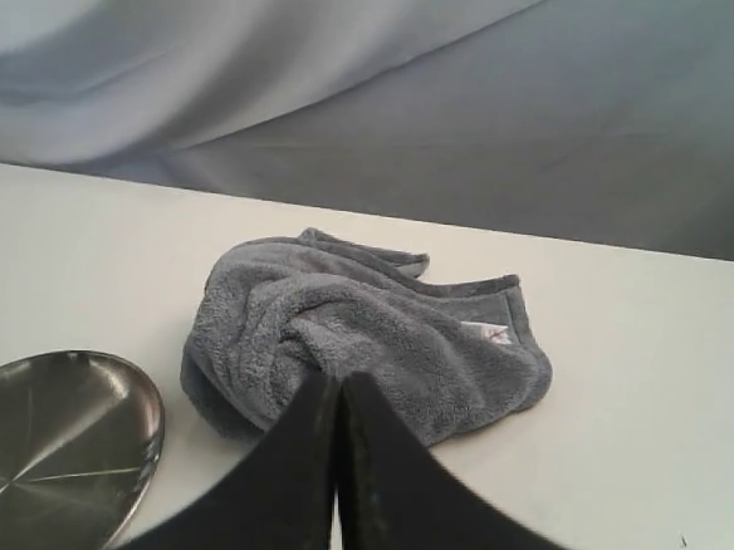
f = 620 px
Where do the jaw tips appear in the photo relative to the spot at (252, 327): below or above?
below
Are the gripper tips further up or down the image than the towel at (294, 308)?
down
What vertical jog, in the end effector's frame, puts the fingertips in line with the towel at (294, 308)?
down by 10.3 centimeters
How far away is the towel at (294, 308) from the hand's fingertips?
32.5 centimeters
